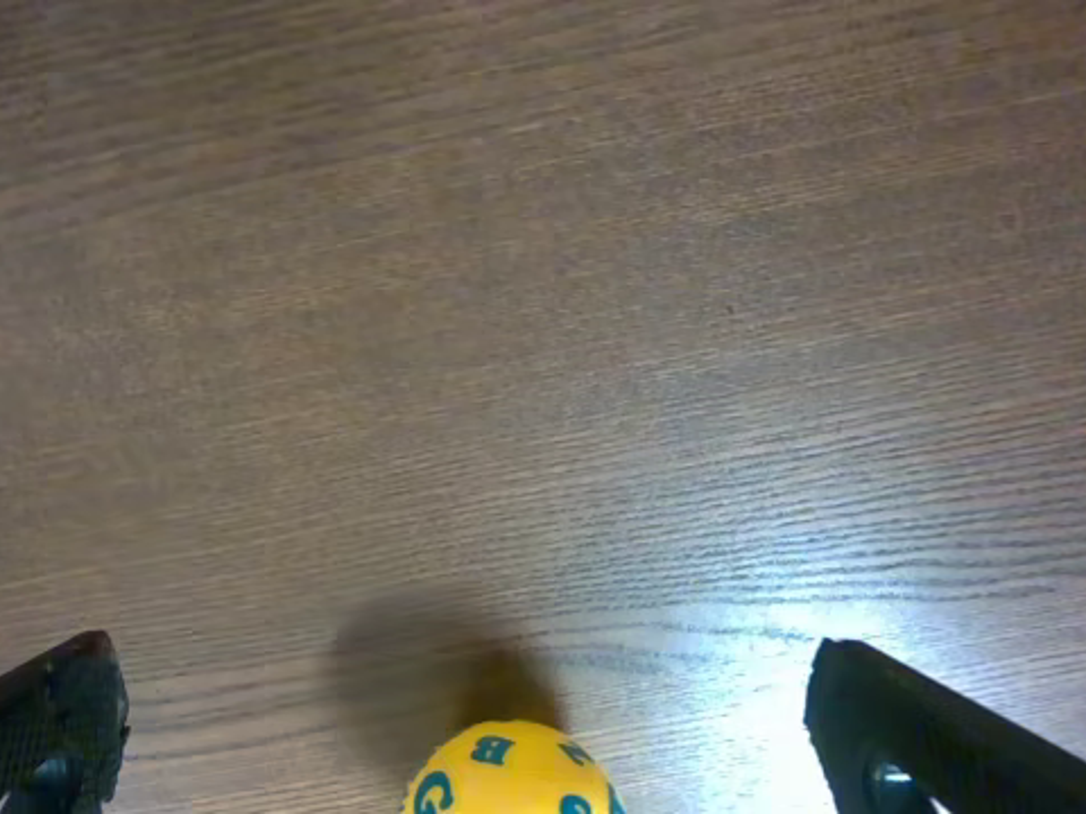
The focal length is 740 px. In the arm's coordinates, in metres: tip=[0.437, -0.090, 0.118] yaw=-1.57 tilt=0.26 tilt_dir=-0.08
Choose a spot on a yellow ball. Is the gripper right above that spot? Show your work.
Yellow ball: pixel (510, 769)
Going straight down, the gripper lands at: (468, 449)
Error right in the image ≈ 0.011 m
Error up in the image ≈ -0.077 m
Image right, in the arm's axes = (cos(yaw), sin(yaw)) = (cos(-1.57), sin(-1.57)) = (0.001, -1.000)
Image up, in the arm's axes = (-sin(yaw), cos(yaw)) = (1.000, 0.001)
Move = error right × image right + error up × image up = 0.011 × (0.001, -1.000) + (-0.077) × (1.000, 0.001) = (-0.077, -0.011) m
Goal = tip + move = (0.437, -0.090) + (-0.077, -0.011) = (0.360, -0.101) m
Length of the move = √((-0.077)² + (-0.011)²) = 0.078 m
Lined up (within 0.02 m)? 0.078 ≥ 0.02, so no
